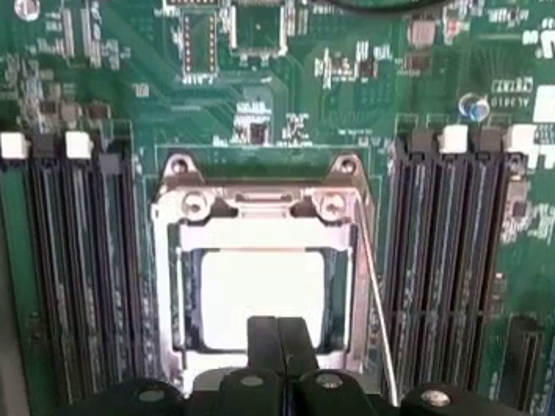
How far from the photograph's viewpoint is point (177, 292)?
220mm

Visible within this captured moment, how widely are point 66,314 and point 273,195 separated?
3.51 inches

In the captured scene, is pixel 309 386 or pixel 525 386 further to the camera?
pixel 525 386

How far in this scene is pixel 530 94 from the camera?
203mm

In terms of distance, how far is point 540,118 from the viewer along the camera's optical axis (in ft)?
0.68

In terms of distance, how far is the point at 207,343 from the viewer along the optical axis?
22.6 cm

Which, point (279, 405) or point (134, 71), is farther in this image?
point (134, 71)

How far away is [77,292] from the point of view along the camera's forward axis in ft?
0.72

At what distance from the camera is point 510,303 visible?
233mm

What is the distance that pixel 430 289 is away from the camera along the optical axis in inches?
8.86

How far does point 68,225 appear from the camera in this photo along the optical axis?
20.9cm

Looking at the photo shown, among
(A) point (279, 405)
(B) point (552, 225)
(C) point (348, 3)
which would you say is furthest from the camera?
(B) point (552, 225)

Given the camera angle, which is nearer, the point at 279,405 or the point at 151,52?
the point at 279,405

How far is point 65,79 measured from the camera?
0.19 metres

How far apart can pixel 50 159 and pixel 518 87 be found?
151 mm

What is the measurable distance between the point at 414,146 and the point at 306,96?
3.8 centimetres

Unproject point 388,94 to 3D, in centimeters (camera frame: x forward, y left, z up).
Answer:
(20.0, -3.5, 3.7)

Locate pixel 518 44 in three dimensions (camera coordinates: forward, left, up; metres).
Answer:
(0.196, -0.075, 0.051)

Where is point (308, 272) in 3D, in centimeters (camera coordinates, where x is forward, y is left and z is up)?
(21.6, -1.0, -2.2)

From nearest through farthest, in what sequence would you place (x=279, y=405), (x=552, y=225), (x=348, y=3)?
(x=279, y=405) < (x=348, y=3) < (x=552, y=225)

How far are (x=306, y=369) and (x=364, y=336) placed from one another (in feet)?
0.38

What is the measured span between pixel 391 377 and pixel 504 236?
64mm

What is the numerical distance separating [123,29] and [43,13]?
26 mm
